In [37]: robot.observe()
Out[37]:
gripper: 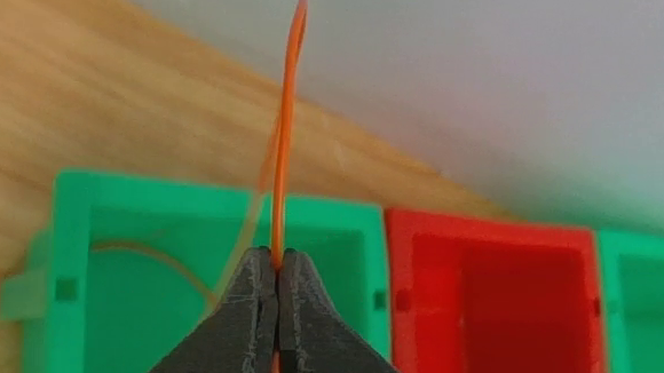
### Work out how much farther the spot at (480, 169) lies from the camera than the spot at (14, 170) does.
Approximately 116 mm

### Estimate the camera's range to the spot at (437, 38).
Approximately 299 mm

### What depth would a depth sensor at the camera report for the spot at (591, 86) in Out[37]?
Approximately 306 mm

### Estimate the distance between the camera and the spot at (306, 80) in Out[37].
Approximately 351 mm

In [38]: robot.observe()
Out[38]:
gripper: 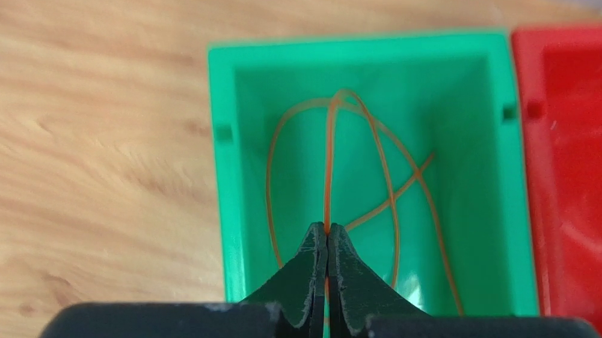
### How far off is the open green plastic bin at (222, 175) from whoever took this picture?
Approximately 151 mm

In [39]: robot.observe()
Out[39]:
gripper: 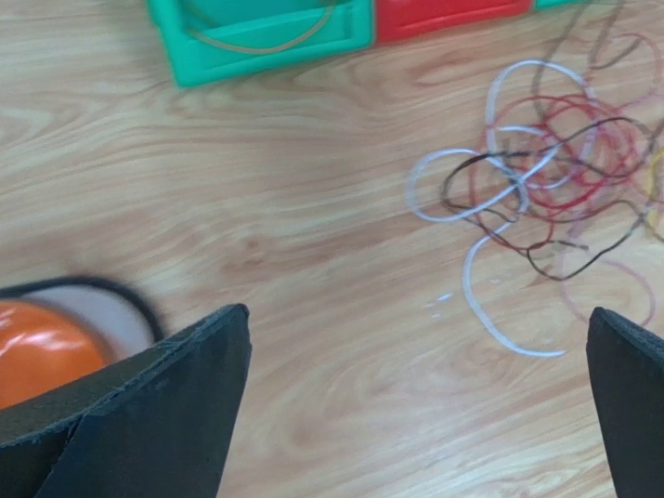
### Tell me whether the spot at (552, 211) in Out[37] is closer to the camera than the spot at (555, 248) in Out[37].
No

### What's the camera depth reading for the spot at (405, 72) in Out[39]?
Approximately 410 mm

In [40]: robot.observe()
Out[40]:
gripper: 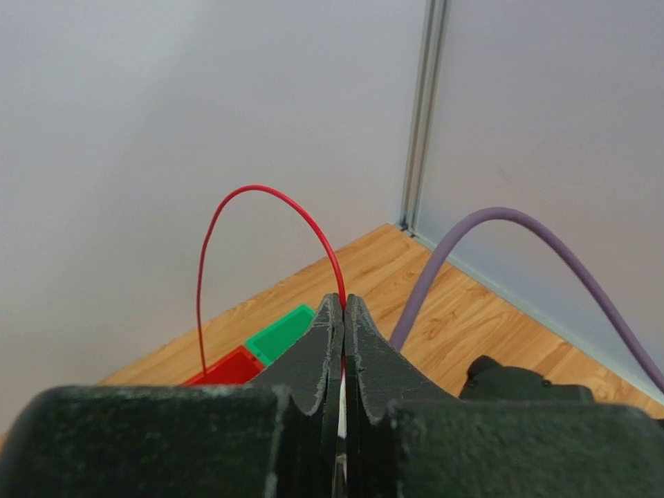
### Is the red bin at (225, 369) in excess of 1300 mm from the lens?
No

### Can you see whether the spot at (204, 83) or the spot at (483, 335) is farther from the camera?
The spot at (483, 335)

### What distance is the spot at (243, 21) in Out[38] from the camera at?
Approximately 239 mm

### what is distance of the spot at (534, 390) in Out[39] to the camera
Approximately 387 mm

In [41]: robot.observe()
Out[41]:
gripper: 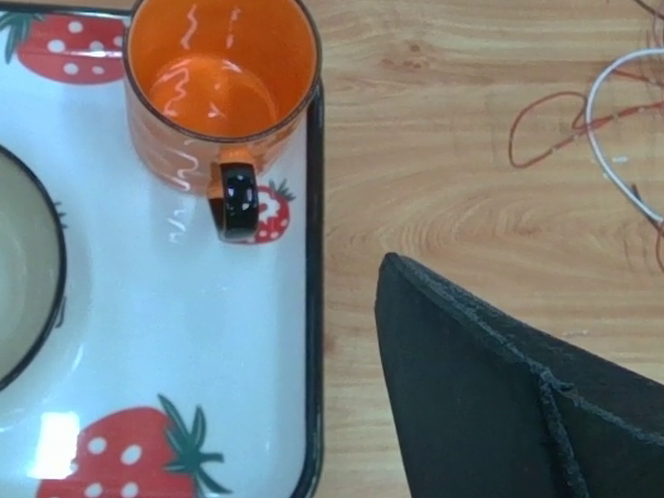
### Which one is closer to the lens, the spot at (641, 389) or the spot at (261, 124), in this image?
The spot at (641, 389)

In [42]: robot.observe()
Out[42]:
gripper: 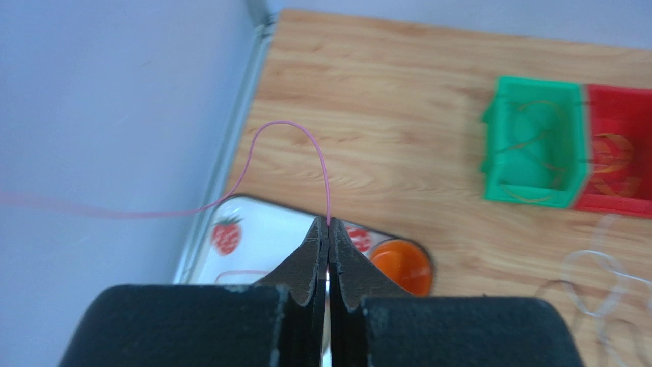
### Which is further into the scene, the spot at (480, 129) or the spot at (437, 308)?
The spot at (480, 129)

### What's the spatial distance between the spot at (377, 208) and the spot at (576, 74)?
Approximately 429 mm

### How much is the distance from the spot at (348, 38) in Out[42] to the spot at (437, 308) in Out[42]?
Approximately 668 mm

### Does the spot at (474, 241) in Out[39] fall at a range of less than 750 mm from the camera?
Yes

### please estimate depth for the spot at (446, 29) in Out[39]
Approximately 422 mm

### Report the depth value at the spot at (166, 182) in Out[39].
Approximately 371 mm

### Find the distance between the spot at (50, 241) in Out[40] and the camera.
Approximately 557 mm

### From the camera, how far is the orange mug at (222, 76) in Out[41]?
Approximately 432 mm

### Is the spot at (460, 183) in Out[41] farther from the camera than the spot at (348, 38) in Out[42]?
No

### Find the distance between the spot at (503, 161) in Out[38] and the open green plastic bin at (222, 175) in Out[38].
Approximately 109 mm

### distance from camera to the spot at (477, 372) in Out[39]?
Approximately 383 mm

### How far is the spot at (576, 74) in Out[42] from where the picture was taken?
Approximately 574 mm

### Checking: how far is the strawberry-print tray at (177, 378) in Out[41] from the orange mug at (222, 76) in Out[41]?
Approximately 160 mm

